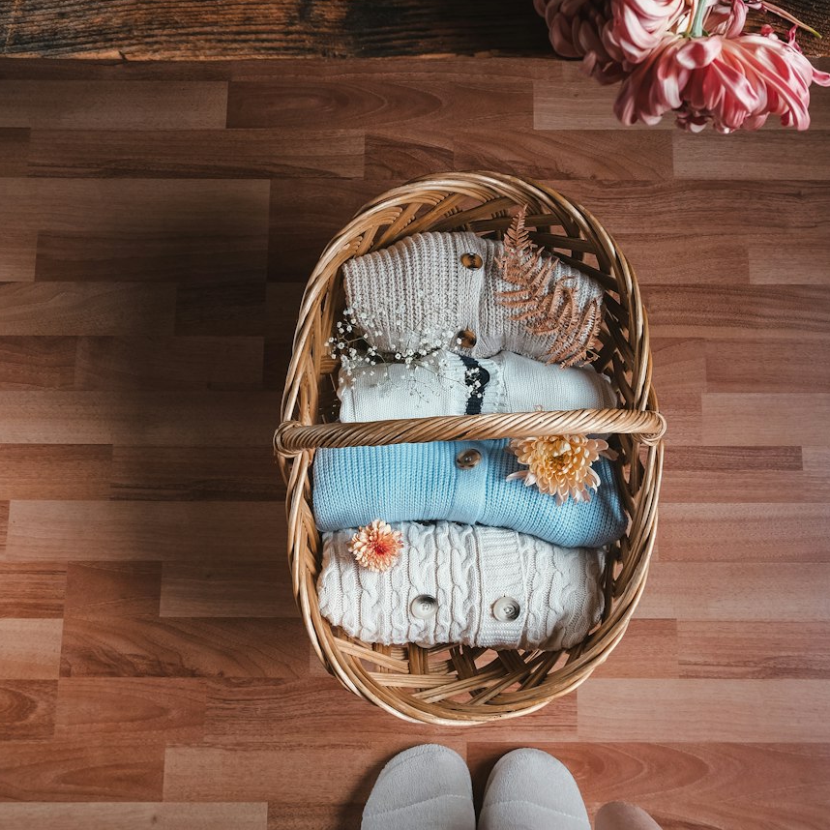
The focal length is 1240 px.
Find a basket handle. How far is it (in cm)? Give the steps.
Pixel: (471, 428)
Edge pixels: (274, 436), (665, 422)
Size in the image = √((665 − 274)² + (436 − 422)²) = 391 px
Real size ≈ 26.7 cm
Distance from the camera = focal length × real size / size in the image = 1240 × 26.7 / 391 = 84.7 cm
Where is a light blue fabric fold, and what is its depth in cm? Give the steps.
Pixel: (458, 493)
Edge pixels: (312, 476), (623, 514)
Size in the image = √((623 − 312)² + (514 − 476)²) = 313 px
Real size ≈ 23.9 cm
Distance from the camera = focal length × real size / size in the image = 1240 × 23.9 / 313 = 94.7 cm
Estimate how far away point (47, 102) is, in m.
1.248
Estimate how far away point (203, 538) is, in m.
1.199
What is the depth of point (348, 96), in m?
1.246
